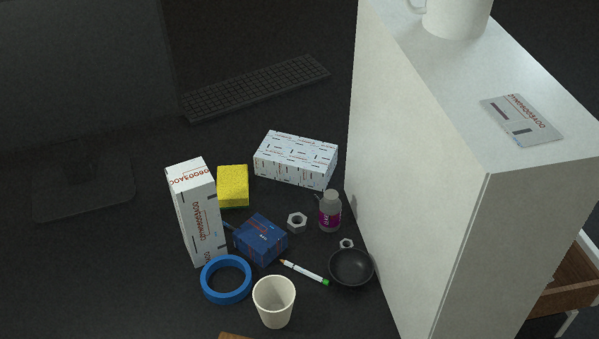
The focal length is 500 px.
Tell me: the point at <505, 165> or the box at <296, 160>, which is nearer the camera? Answer: The point at <505, 165>.
Along the viewing direction, how far away is the point at <429, 337>, in m? Answer: Approx. 0.739 meters.
Quick one: the cup at <274, 299> or the point at <109, 186>, which is farther out from the camera? Answer: The point at <109, 186>.
Which of the two, the point at <487, 326> or the point at <64, 238>, is further from the camera? Answer: The point at <64, 238>.
Does the point at <286, 134> appear closer to the camera than the bowl at <351, 267> in this picture? Answer: Nope.
Camera distance of the point at <44, 193>, in m? Answer: Approx. 1.113 meters.
How far is the box at <296, 160> located from the point at <64, 238>, in m? Answer: Approx. 0.512 meters.
What's the length of the vector from the point at <487, 326> to the cup at <274, 299>, in m? Answer: Approx. 0.365 meters.
